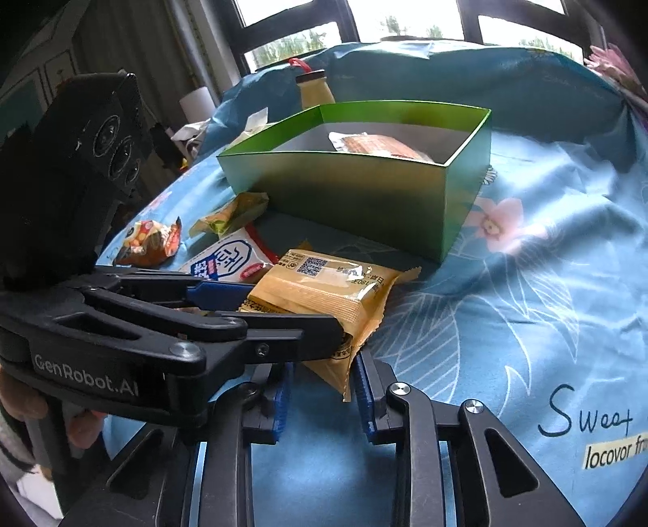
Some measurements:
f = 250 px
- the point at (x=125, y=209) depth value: 67 inches
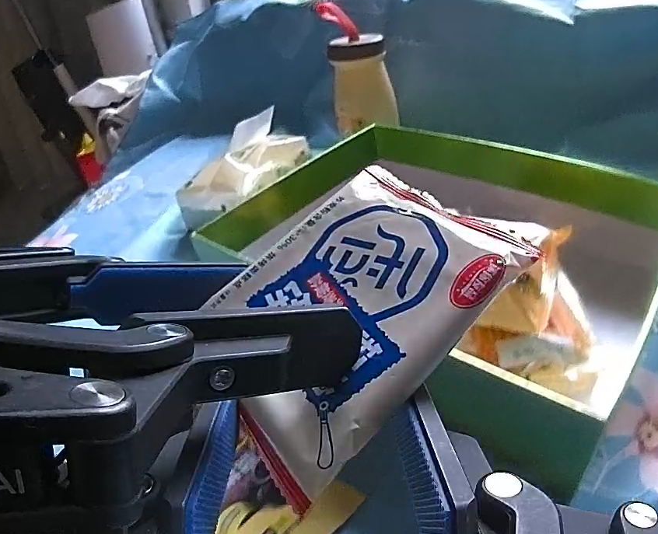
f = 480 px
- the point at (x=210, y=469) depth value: 3 inches
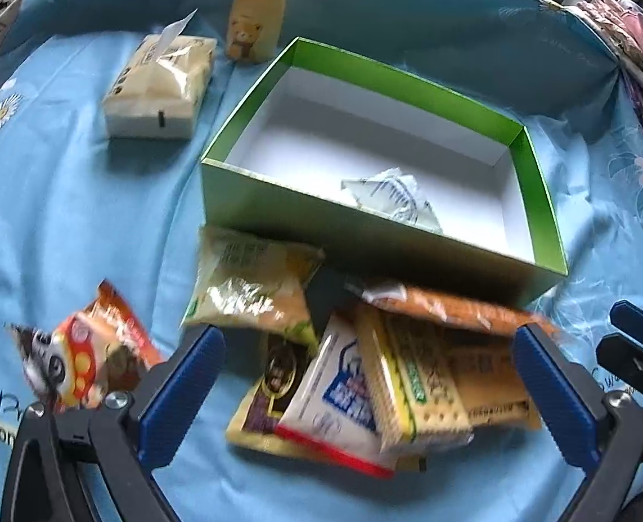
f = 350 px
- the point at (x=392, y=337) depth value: 8 inches
